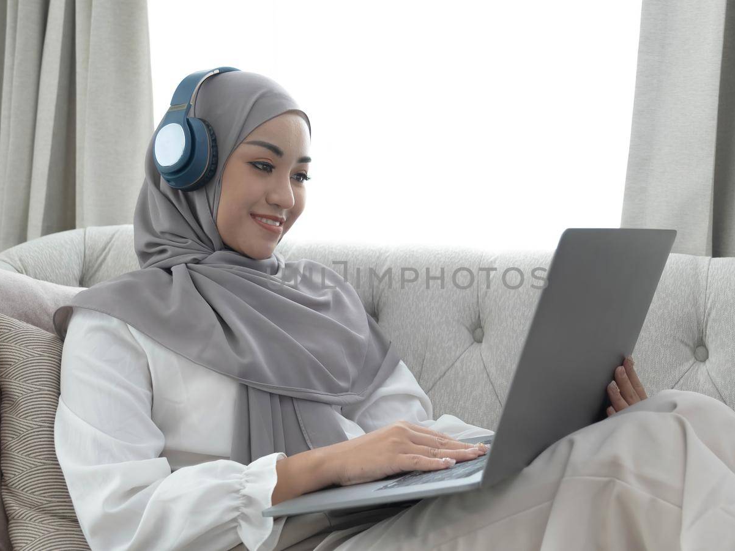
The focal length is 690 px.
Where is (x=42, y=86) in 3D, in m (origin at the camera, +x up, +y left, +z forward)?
(0.57, 0.97, 2.13)

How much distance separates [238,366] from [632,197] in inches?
40.7

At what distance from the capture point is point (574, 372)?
2.96ft

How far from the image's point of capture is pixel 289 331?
4.14 ft

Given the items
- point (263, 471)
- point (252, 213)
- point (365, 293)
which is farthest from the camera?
point (365, 293)

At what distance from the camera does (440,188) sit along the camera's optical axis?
1.95m

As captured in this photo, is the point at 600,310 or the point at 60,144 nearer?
the point at 600,310

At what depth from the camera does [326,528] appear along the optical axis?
0.97 m

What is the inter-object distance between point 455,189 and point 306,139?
73cm

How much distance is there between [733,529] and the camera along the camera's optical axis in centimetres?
72

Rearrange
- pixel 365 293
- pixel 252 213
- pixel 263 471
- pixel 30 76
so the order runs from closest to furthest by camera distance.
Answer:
pixel 263 471 → pixel 252 213 → pixel 365 293 → pixel 30 76

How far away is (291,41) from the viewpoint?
2.12 metres

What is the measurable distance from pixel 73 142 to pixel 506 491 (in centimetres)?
189

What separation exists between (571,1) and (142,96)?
1265 mm

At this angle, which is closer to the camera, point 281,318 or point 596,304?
point 596,304

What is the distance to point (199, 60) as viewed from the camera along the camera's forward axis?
2.20m

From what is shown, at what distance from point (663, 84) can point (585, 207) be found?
35cm

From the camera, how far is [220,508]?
910 mm

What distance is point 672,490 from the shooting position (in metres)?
0.78

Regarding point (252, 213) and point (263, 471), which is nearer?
point (263, 471)

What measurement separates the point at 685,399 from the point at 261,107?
2.75 feet

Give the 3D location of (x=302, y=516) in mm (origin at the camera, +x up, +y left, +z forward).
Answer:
(-331, 89, 955)

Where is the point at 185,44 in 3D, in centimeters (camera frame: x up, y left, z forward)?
(72, 57, 220)
